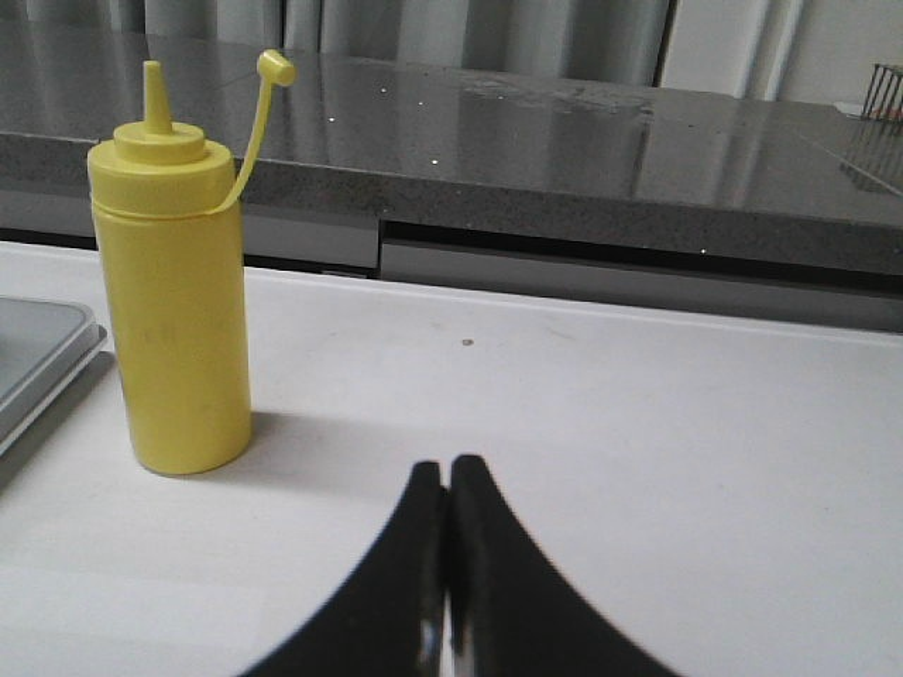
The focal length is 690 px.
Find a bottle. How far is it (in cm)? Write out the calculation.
Location: (174, 325)
Edge pixels: (148, 469), (190, 125)
Size in the image = sqrt((190 - 148)**2 + (469 - 125)**2) = 347 px
True size ~ 17.5 cm
Depth = focal length * true size / size in the image = 690 * 17.5 / 347 = 34.8 cm
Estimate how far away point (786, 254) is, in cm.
55.1
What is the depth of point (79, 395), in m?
0.42
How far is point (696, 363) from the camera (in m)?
0.52
